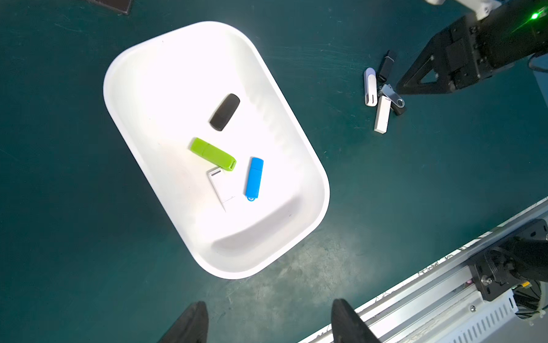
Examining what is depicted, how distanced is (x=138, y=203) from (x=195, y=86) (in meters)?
0.153

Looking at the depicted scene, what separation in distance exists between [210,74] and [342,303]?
27.6cm

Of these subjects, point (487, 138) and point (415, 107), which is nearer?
point (415, 107)

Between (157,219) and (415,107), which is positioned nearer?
(157,219)

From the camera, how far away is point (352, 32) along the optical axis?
349 millimetres

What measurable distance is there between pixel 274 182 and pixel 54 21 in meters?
0.319

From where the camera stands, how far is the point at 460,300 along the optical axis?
1.063 ft

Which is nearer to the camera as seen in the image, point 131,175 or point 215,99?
point 131,175

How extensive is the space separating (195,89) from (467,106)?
1.552 feet

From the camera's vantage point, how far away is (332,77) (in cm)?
32.8

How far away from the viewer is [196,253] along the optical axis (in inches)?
7.40

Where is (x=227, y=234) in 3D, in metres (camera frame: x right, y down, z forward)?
(-0.058, 0.073, 0.254)

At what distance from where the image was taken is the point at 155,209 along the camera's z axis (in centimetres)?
24.2

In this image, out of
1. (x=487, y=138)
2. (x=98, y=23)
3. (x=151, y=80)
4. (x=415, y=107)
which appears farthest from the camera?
(x=487, y=138)

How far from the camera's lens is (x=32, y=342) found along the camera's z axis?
0.652ft

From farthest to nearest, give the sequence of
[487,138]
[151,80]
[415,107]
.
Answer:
[487,138] > [415,107] > [151,80]

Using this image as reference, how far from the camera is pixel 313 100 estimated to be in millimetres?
315

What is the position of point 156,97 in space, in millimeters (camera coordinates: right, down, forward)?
(-140, -82, 246)

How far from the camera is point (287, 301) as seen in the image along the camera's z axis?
0.262 metres

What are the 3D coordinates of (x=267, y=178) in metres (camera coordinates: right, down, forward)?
(-0.008, 0.010, 0.276)

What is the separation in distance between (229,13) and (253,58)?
0.125m

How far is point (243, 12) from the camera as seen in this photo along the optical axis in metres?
0.308

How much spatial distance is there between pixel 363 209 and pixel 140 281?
30.4 cm
